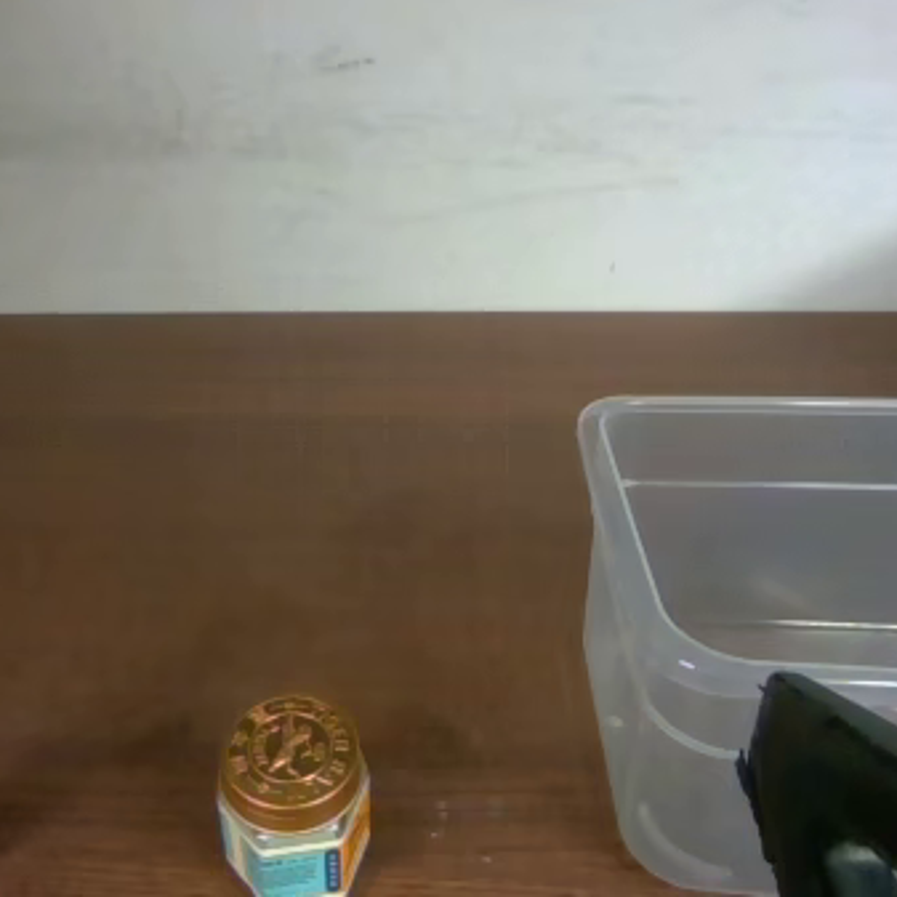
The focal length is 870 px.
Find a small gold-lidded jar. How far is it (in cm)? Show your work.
Location: (294, 767)
Opposite edges: (219, 795), (368, 795)
Apparent size = 368 - 219 = 149 px
Actual size ≈ 4.2 cm
Depth = focal length · actual size / apparent size = 870 · 4.2 / 149 = 24.5 cm
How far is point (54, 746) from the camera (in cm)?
30.9
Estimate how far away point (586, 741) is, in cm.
30.5
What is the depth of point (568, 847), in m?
0.27
